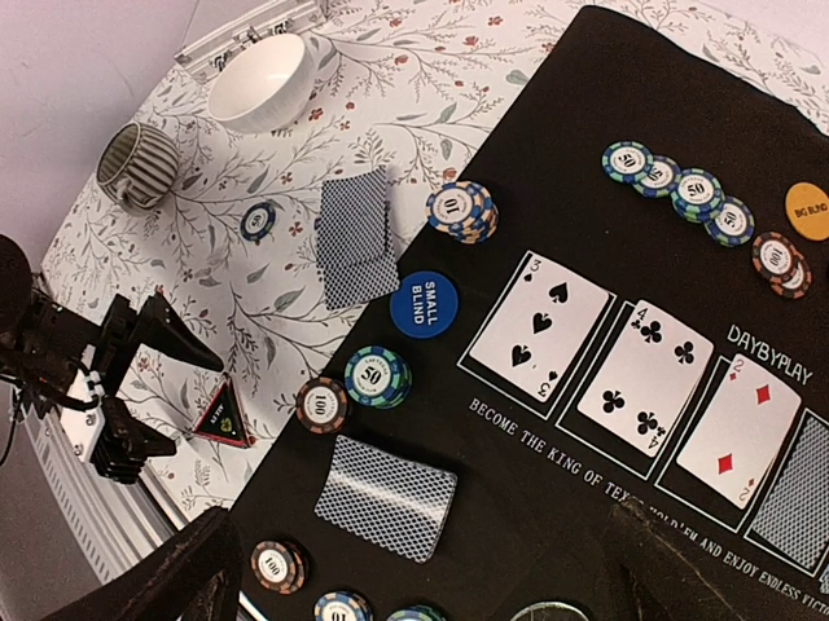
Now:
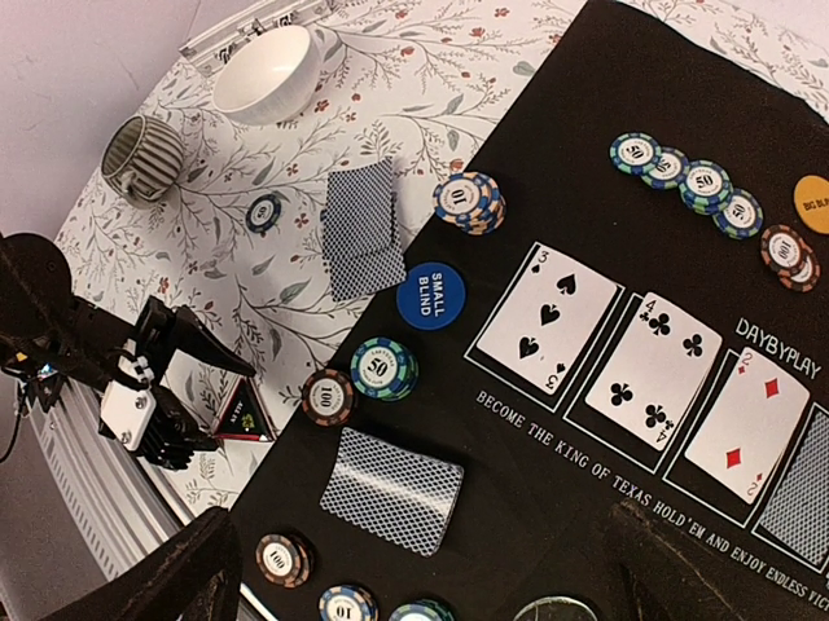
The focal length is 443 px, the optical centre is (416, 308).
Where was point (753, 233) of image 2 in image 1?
[744, 240]
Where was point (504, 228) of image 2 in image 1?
[497, 237]
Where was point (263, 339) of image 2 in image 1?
[258, 347]
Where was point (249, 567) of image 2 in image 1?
[246, 571]
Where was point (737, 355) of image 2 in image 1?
[729, 361]
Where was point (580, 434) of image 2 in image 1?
[573, 441]
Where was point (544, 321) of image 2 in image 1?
[536, 329]
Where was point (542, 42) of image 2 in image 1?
[535, 50]
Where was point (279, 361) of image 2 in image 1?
[273, 369]
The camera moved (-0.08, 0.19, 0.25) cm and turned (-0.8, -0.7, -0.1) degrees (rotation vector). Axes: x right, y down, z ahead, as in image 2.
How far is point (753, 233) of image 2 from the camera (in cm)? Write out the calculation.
In image 1: (744, 240)
Lens distortion: too large to triangulate
Depth: about 24.5 cm
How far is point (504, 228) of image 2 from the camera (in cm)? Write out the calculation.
In image 1: (497, 237)
Lens distortion: small
With the camera's turn undone = (497, 237) rotated by (0.8, 0.7, 0.1) degrees = (503, 231)
Parallax in y = 231 - 228 = 3 px, too small to triangulate
Depth: about 31.0 cm
